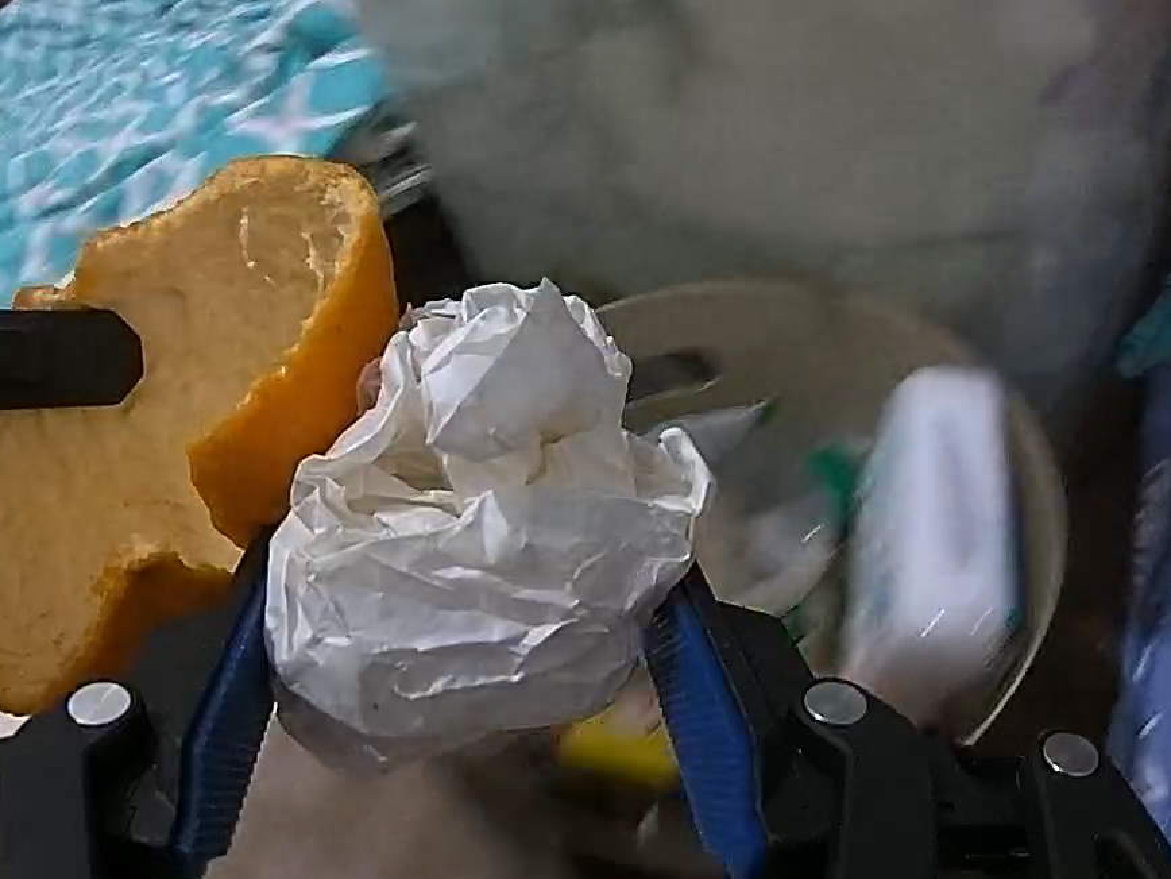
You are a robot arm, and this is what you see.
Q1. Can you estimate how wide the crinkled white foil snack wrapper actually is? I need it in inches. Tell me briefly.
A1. Close to 1.9 in.

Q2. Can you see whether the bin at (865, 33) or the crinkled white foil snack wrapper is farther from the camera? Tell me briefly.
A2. It would be the bin.

